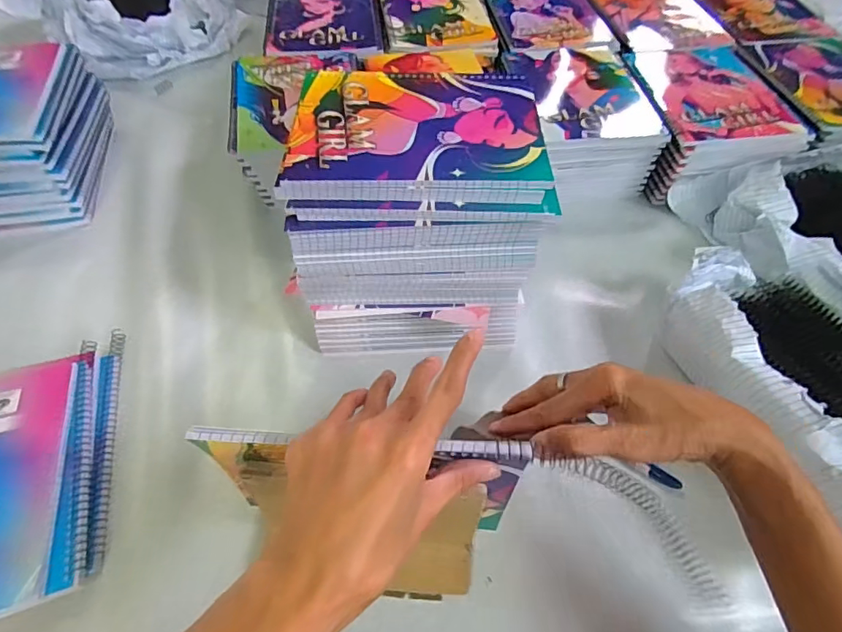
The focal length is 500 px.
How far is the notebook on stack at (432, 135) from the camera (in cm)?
40.3
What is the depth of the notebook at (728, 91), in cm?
62.1
